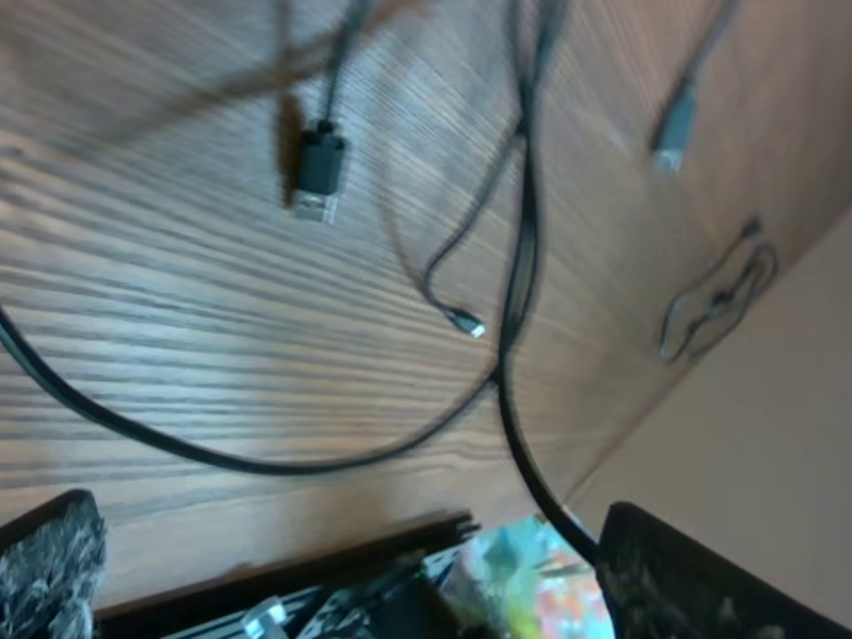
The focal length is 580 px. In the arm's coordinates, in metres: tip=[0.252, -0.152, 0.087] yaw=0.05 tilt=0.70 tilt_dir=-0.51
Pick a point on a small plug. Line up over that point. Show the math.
Small plug: at (323, 144)
Spot straight below the gripper: (131, 215)
Error right in the image ~ 0.055 m
Error up in the image ~ 0.008 m
Image right, in the arm's axes = (cos(yaw), sin(yaw)) = (cos(0.05), sin(0.05)) = (0.999, 0.050)
Image up, in the arm's axes = (-sin(yaw), cos(yaw)) = (-0.050, 0.999)
Move = error right * image right + error up * image up = 0.055 * (0.999, 0.050) + 0.008 * (-0.050, 0.999) = (0.055, 0.011) m
Target = tip + move = (0.252, -0.152) + (0.055, 0.011) = (0.307, -0.141) m
Distance to move = sqrt(0.055**2 + 0.011**2) = 0.056 m
Already lined up (within 0.02 m)? 0.056 >= 0.02, so no
